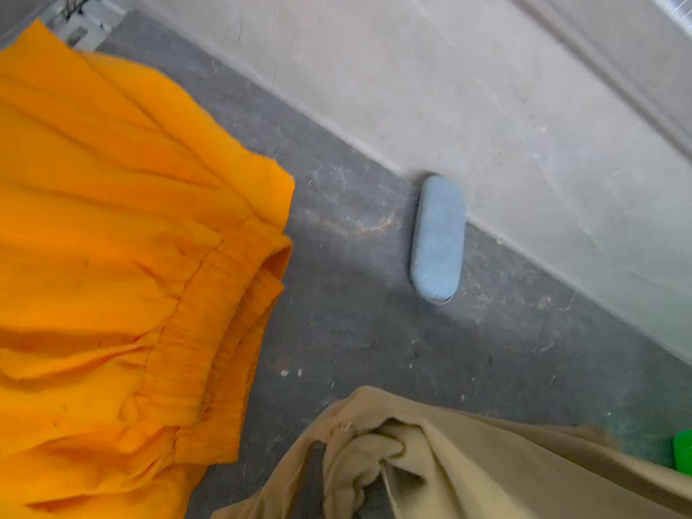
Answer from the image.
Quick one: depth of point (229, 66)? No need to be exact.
~16 inches
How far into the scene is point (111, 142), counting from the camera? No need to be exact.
~11 inches
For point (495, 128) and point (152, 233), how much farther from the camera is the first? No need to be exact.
~6 inches
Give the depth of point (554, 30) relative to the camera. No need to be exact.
~14 inches
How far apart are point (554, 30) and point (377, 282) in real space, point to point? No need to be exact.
~11 inches
